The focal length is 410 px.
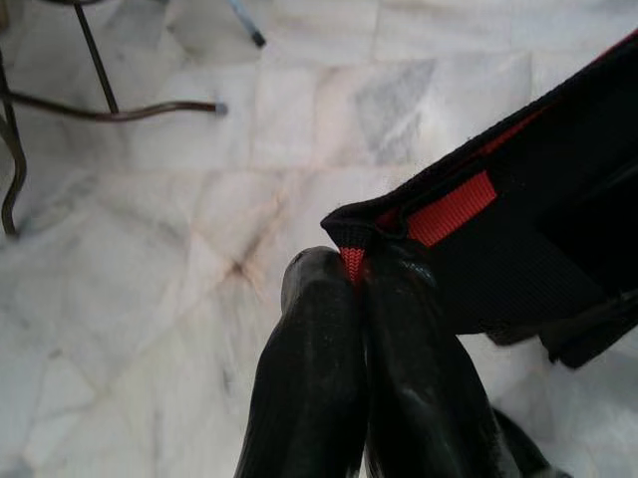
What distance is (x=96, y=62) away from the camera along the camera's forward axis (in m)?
0.87

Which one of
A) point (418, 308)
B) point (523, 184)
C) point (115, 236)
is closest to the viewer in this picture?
point (418, 308)

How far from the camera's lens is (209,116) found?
3.021ft

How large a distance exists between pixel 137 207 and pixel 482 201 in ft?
3.01

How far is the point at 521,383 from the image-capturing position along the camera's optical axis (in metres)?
0.60

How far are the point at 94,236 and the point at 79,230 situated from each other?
0.156 feet

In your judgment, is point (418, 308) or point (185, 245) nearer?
point (418, 308)

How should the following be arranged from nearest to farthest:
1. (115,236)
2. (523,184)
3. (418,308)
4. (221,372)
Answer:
(418,308) < (523,184) < (221,372) < (115,236)

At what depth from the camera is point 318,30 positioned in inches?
35.91

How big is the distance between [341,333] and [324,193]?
2.430 ft

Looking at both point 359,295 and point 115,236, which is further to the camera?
point 115,236

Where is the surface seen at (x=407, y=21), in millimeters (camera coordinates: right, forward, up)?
(179, 863, 468)

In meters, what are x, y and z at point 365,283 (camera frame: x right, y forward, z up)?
(0.008, 0.075, -0.008)

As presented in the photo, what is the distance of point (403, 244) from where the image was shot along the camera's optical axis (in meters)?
0.08

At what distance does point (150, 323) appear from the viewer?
2.664 ft

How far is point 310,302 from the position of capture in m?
0.07

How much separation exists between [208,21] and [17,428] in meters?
1.02

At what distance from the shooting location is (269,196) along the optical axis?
0.82m

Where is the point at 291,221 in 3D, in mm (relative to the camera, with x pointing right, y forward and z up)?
(-63, 795, 35)

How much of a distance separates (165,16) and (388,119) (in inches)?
27.59

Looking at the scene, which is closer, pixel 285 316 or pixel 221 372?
pixel 285 316

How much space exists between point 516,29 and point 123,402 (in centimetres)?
107.5

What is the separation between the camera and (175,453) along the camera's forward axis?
725 mm
